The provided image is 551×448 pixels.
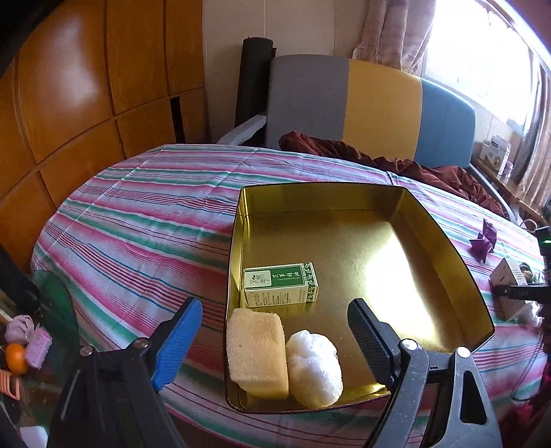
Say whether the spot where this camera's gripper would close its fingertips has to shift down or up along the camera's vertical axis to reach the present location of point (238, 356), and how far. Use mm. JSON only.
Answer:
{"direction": "down", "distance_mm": 39}

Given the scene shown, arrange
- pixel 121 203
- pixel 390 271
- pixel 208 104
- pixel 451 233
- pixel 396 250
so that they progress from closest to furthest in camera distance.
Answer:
pixel 390 271 → pixel 396 250 → pixel 451 233 → pixel 121 203 → pixel 208 104

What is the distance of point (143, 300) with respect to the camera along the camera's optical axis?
0.709ft

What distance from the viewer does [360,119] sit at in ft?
2.63

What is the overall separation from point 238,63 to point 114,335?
142.5 centimetres

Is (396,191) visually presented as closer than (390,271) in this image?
No

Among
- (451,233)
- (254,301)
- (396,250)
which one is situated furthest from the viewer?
(451,233)

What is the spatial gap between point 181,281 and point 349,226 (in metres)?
0.25

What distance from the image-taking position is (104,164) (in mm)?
587

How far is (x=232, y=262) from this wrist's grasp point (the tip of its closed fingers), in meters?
0.08

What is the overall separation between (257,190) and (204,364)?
23.6 cm

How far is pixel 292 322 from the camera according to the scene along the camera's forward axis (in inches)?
8.05

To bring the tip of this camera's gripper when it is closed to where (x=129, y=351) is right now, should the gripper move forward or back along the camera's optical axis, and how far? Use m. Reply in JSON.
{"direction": "back", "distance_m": 0.070}

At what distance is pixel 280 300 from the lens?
208mm

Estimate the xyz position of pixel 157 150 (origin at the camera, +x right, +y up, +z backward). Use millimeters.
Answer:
(-395, 308, -593)

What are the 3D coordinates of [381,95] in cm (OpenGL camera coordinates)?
(49.9, 67.4, -71.1)

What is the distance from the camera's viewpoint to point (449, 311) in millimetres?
195

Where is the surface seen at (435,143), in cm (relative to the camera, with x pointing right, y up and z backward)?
(79.7, 48.2, -72.9)

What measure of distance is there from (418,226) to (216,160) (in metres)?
0.46

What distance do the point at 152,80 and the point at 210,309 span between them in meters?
1.05

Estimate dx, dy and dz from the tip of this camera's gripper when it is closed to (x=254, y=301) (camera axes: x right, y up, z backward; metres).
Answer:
(-0.019, -0.025, -0.075)

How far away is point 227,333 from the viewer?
0.13 m

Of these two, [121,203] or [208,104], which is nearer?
[121,203]

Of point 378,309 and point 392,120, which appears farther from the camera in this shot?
point 392,120

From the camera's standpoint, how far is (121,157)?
0.66 meters

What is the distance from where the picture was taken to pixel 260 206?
32.0cm

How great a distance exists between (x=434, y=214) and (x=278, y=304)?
368mm
